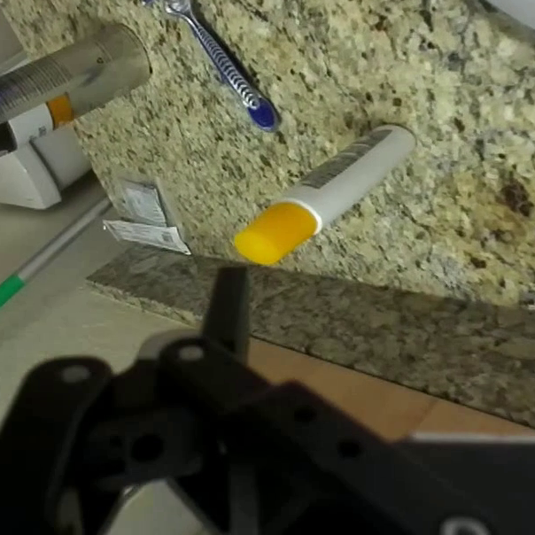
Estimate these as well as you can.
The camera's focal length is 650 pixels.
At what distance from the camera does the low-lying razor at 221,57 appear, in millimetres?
443 mm
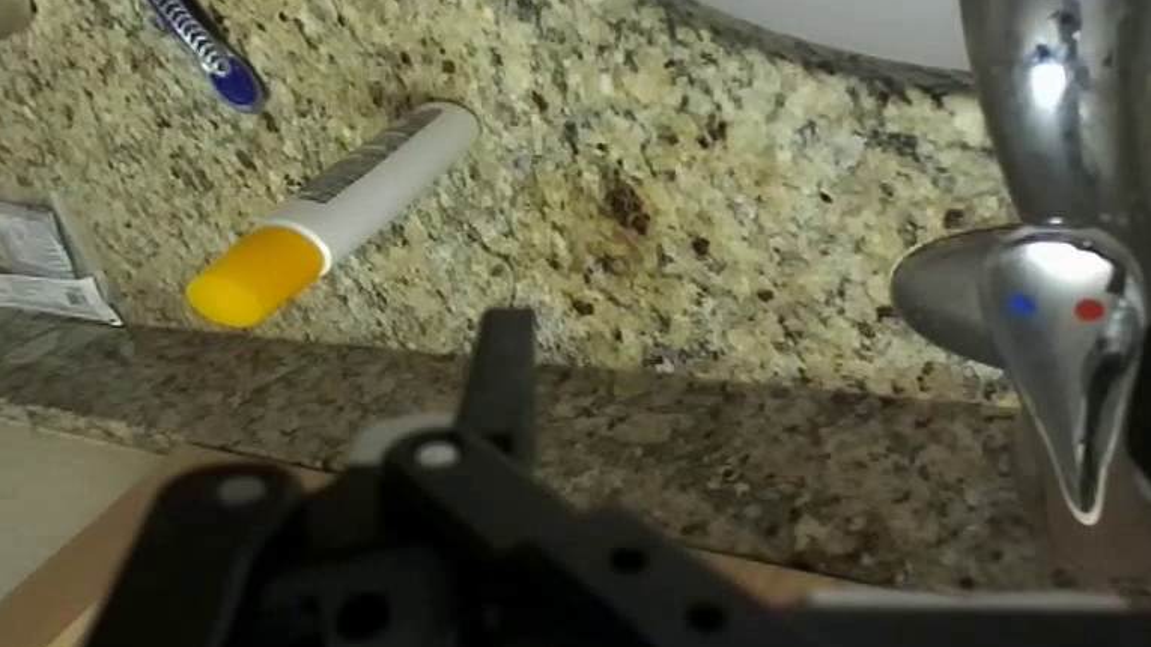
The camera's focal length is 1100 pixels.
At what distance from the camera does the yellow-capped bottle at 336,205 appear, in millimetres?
356 mm
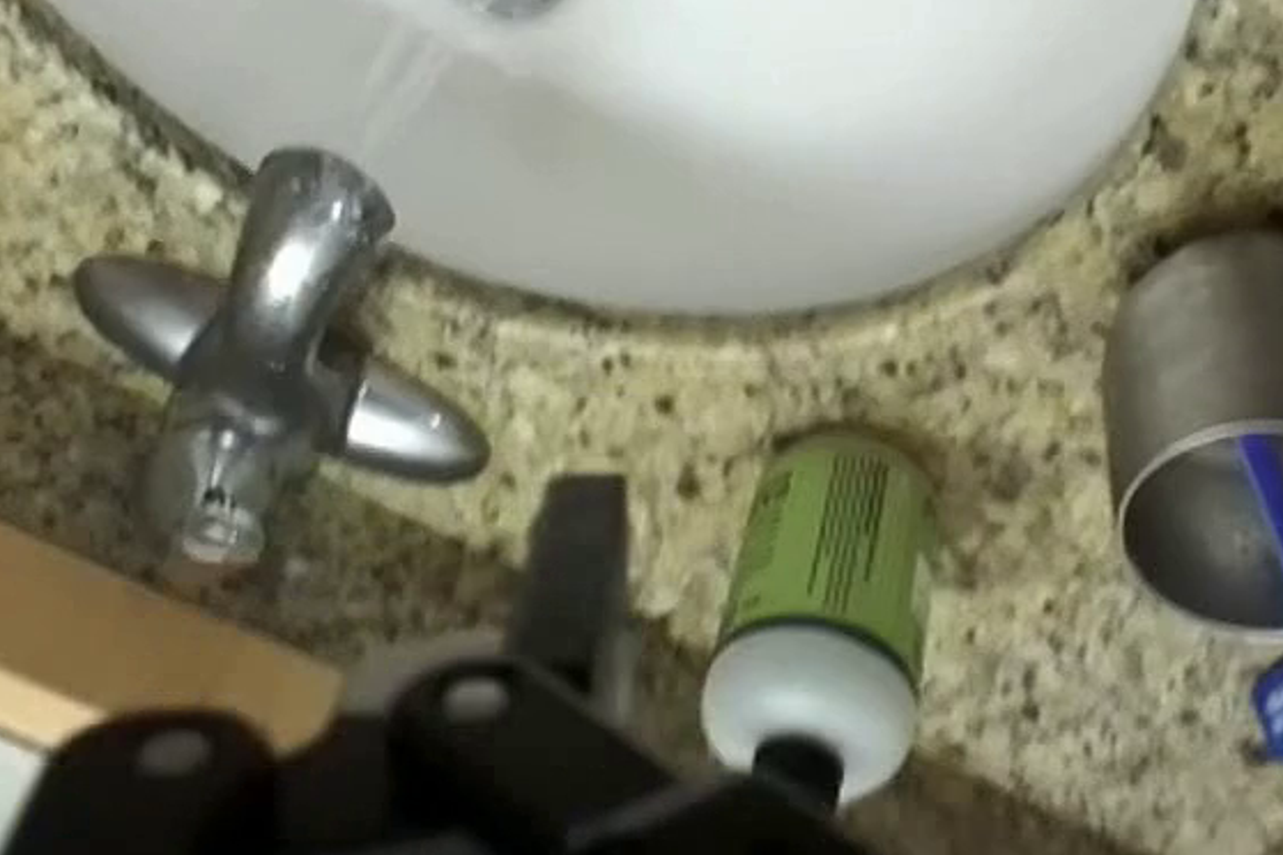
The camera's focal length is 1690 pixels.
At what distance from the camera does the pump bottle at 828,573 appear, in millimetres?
538 mm
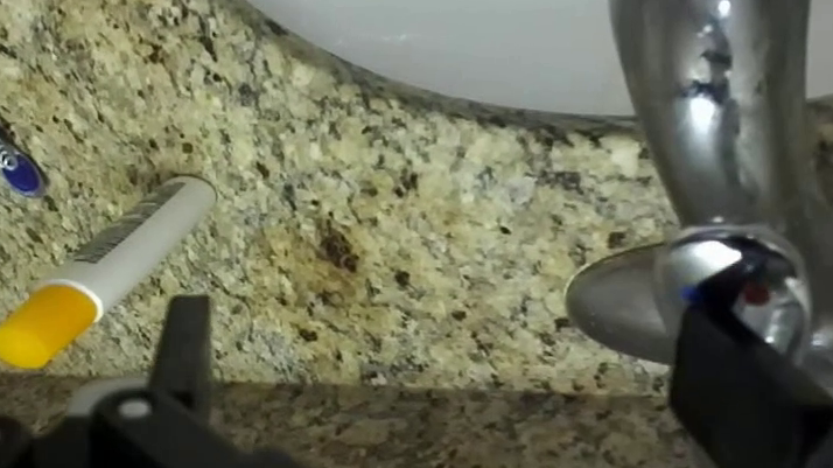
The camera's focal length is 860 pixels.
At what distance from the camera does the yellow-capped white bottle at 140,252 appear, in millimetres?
350 mm
